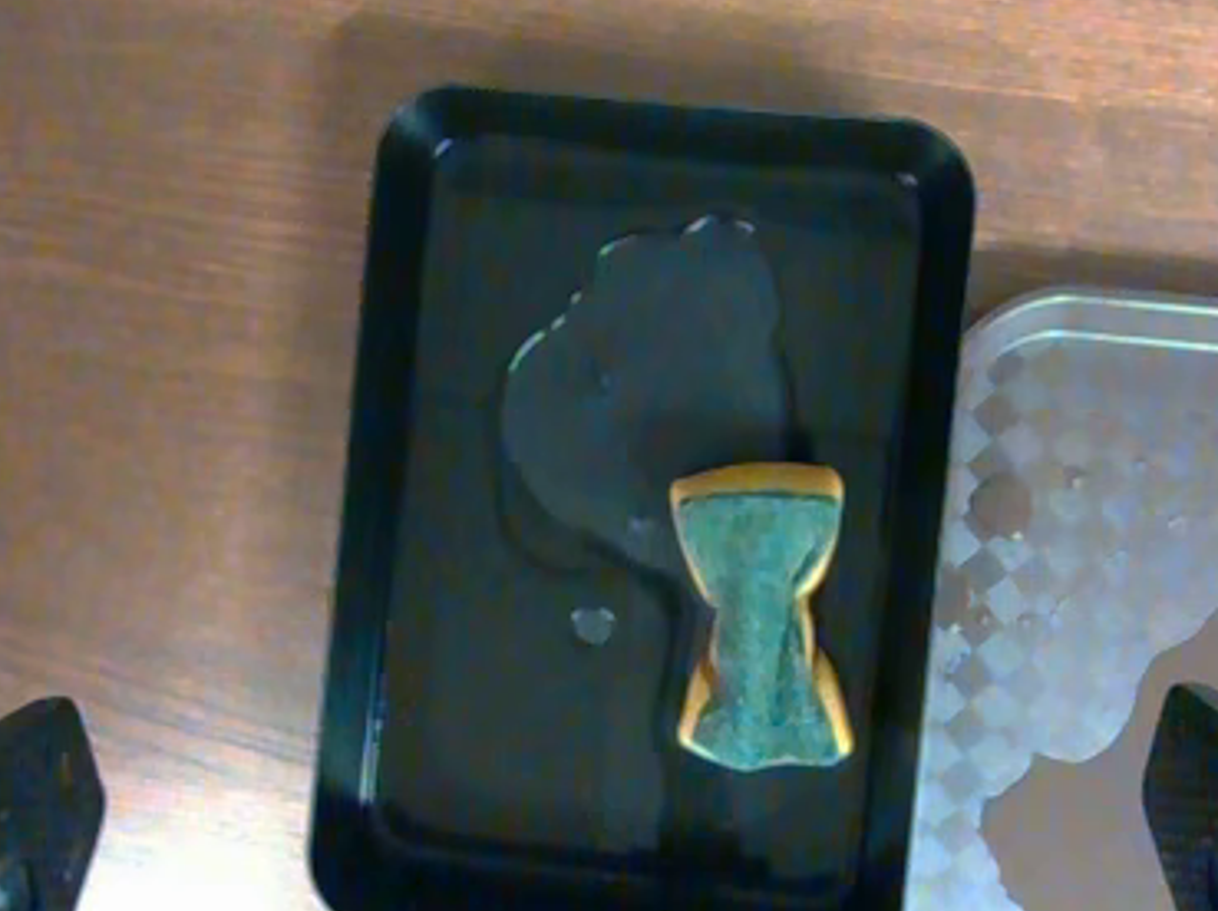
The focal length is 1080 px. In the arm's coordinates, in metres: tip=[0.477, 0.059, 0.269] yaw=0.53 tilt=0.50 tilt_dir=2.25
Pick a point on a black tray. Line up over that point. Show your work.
Black tray: pixel (529, 830)
Where the gripper would land: (689, 509)
Gap right in the picture ≈ -0.056 m
Gap up in the picture ≈ -0.115 m
Picture right, in the arm's axes = (cos(yaw), sin(yaw)) = (cos(0.53), sin(0.53)) = (0.863, 0.506)
Picture up, in the arm's axes = (-sin(yaw), cos(yaw)) = (-0.506, 0.863)
Move = gap right × picture right + gap up × picture up = -0.056 × (0.863, 0.506) + (-0.115) × (-0.506, 0.863) = (0.010, -0.128) m
Target = tip + move = (0.477, 0.059) + (0.010, -0.128) = (0.487, -0.069) m
Distance to move = √(0.010² + (-0.128)²) = 0.128 m
Lined up already (within 0.02 m)? 0.128 ≥ 0.02, so no
